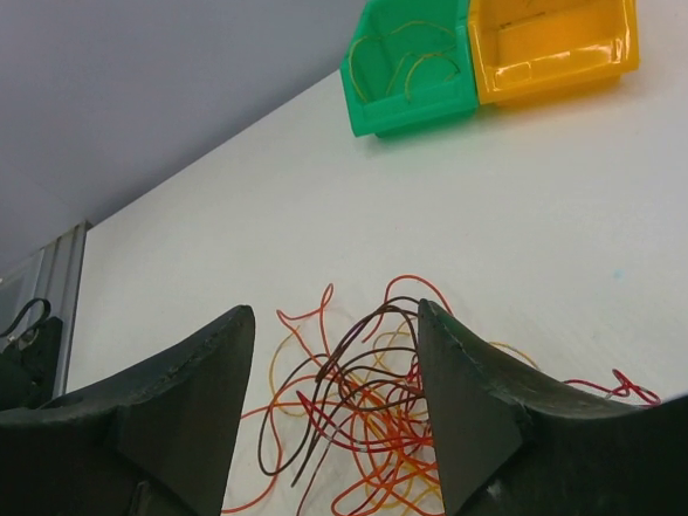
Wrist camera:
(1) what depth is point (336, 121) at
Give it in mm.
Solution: 536 millimeters
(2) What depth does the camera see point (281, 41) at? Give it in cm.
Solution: 60 centimeters
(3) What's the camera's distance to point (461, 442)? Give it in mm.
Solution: 92 millimeters
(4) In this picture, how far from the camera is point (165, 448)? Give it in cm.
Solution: 8 centimeters
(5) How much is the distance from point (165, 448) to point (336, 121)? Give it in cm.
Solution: 50 centimeters
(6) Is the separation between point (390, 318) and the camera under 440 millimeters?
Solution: yes
